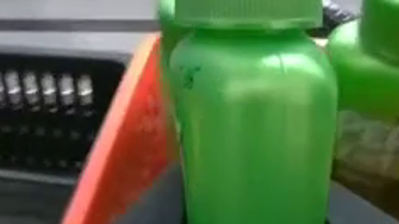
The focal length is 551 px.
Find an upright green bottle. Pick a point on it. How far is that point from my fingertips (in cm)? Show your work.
Where the fingertips would meet: pixel (242, 178), depth ≈ 10.9 cm
Upright green bottle: pixel (250, 119), depth ≈ 7.4 cm
Forward = object depth − fingertip depth = 7.4 − 10.9 = -3.5 cm
Right of the fingertips ≈ -0.2 cm
Down from the fingertips ≈ -1.4 cm
Distance = √(forward² + right² + down²) = √((-3.5)² + (-0.2)² + (-1.4)²) = 3.8 cm
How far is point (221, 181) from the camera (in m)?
0.076
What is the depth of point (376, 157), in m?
0.142
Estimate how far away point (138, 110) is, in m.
0.166
